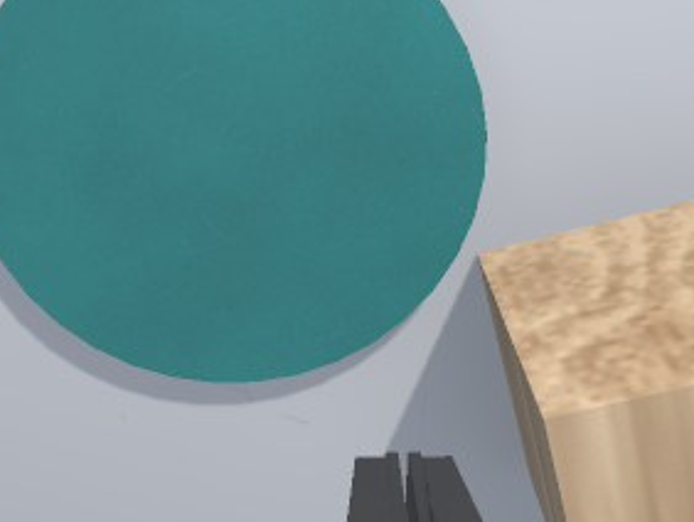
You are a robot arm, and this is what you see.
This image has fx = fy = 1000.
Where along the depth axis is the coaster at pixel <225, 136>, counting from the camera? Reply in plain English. The photo places the coaster at pixel <225, 136> at a depth of 0.167 meters.
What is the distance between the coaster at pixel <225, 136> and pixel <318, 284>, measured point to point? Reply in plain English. The distance of the coaster at pixel <225, 136> from pixel <318, 284> is about 0.032 meters.
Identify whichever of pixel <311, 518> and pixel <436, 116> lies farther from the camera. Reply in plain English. Looking at pixel <311, 518> and pixel <436, 116>, the one further back is pixel <311, 518>.
